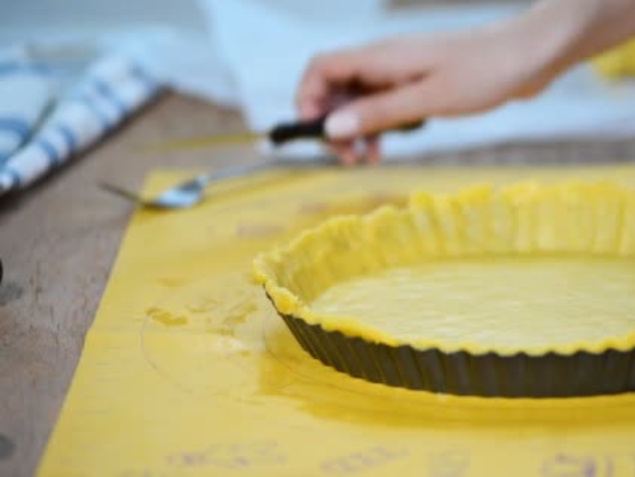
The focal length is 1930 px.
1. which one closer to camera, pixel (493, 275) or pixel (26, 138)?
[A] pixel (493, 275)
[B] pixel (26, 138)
[A]
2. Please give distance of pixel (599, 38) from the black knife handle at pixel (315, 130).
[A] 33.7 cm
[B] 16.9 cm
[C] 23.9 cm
[B]
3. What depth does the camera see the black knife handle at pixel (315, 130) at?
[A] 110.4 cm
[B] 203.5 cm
[A]
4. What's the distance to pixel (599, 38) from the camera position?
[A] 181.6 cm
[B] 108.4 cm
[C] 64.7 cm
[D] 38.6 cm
[B]
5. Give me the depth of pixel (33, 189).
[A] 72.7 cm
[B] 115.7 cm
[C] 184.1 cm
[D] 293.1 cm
[B]
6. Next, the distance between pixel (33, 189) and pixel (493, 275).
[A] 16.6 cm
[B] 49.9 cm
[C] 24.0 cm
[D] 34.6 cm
[D]
